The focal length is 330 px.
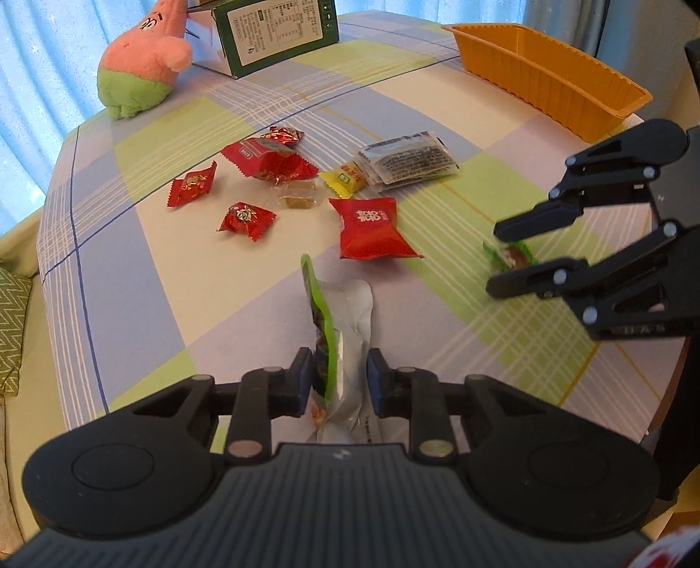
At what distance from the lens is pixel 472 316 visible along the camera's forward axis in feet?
0.60

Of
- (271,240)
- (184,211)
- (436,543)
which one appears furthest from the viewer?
(184,211)

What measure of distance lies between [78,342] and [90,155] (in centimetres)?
32.2

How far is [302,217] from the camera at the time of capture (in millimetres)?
238

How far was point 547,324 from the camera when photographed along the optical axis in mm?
175

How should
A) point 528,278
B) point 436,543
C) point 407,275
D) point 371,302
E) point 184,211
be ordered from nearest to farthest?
1. point 436,543
2. point 528,278
3. point 371,302
4. point 407,275
5. point 184,211

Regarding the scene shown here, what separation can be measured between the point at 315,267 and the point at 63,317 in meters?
0.23

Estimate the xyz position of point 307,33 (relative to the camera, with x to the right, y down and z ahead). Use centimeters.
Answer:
(-5.3, -39.1, 42.0)

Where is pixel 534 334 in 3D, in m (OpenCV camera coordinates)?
(0.118, 0.035, 0.173)

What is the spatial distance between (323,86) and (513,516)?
42.7 centimetres

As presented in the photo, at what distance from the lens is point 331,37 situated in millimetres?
448

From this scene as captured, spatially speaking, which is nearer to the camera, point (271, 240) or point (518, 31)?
point (271, 240)

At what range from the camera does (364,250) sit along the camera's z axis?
19.0 cm

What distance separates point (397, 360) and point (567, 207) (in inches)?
5.21

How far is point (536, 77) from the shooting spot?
0.28 metres

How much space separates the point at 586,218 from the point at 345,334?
9.09 inches

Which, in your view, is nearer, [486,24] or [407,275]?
[407,275]

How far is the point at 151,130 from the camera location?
352 mm

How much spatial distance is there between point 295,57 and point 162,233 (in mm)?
373

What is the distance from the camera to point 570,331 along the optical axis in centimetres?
17.0

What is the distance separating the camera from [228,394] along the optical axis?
93 millimetres

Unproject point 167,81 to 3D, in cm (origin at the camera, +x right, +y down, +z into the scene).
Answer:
(-26.0, -29.3, 37.6)

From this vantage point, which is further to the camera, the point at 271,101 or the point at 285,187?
the point at 271,101
